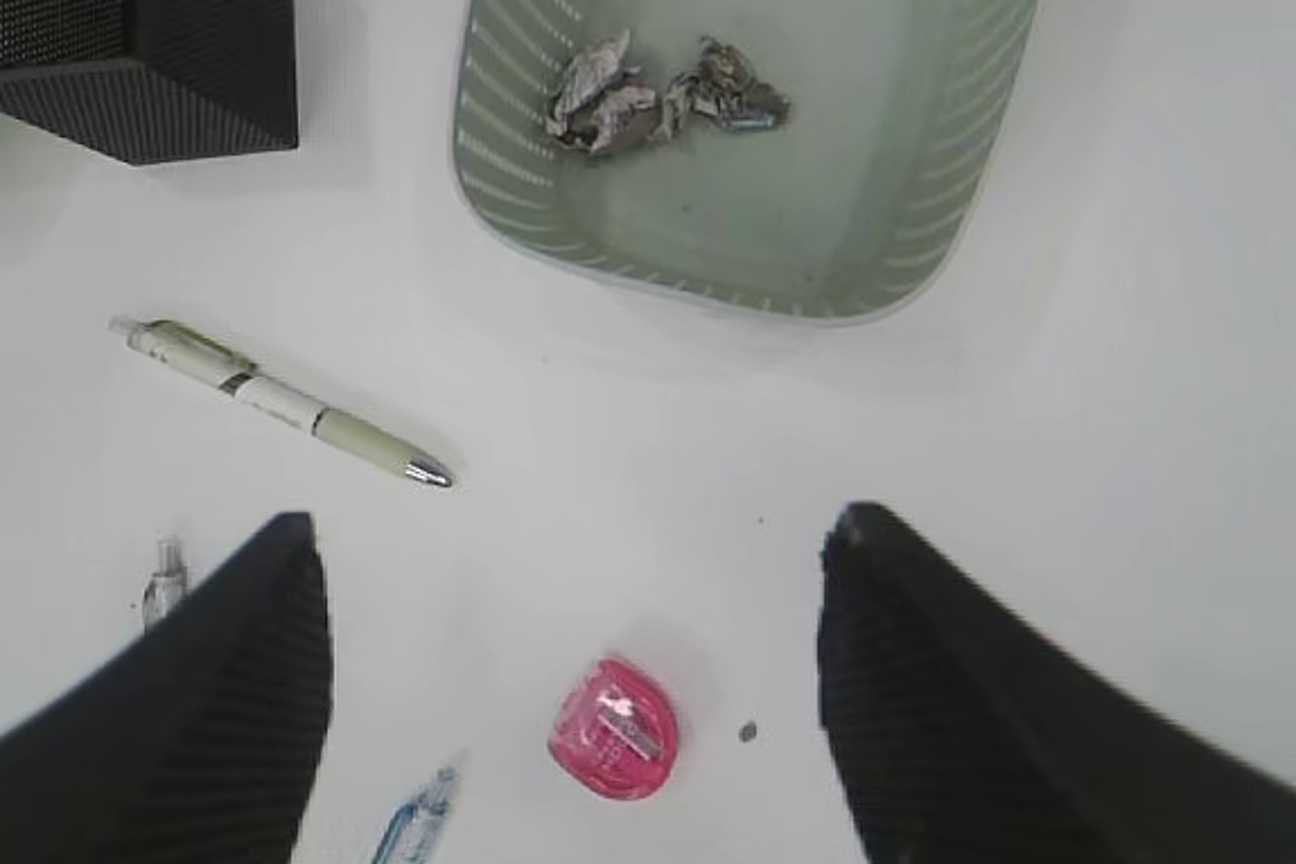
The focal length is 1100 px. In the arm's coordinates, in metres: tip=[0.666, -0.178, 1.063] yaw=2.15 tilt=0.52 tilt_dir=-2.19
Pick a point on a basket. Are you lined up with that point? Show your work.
Basket: pixel (531, 80)
Spot straight below the gripper: (711, 416)
Gap right in the picture ≈ -0.058 m
Gap up in the picture ≈ 0.117 m
Picture right, in the arm's axes = (cos(yaw), sin(yaw)) = (cos(2.15), sin(2.15)) = (-0.547, 0.837)
Picture up, in the arm's axes = (-sin(yaw), cos(yaw)) = (-0.837, -0.547)
Move = gap right × picture right + gap up × picture up = -0.058 × (-0.547, 0.837) + 0.117 × (-0.837, -0.547) = (-0.066, -0.113) m
Goal = tip + move = (0.666, -0.178) + (-0.066, -0.113) = (0.600, -0.291) m
Length of the move = √((-0.066)² + (-0.113)²) = 0.131 m
Lined up (within 0.02 m)? 0.131 ≥ 0.02, so no
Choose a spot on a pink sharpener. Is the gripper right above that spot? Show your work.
Pink sharpener: pixel (617, 729)
Spot straight below the gripper: (711, 416)
Gap right in the picture ≈ -0.031 m
Gap up in the picture ≈ -0.103 m
Picture right, in the arm's axes = (cos(yaw), sin(yaw)) = (cos(2.15), sin(2.15)) = (-0.547, 0.837)
Picture up, in the arm's axes = (-sin(yaw), cos(yaw)) = (-0.837, -0.547)
Move = gap right × picture right + gap up × picture up = -0.031 × (-0.547, 0.837) + (-0.103) × (-0.837, -0.547) = (0.103, 0.030) m
Goal = tip + move = (0.666, -0.178) + (0.103, 0.030) = (0.769, -0.148) m
Length of the move = √(0.103² + 0.030²) = 0.107 m
Lined up (within 0.02 m)? 0.107 ≥ 0.02, so no
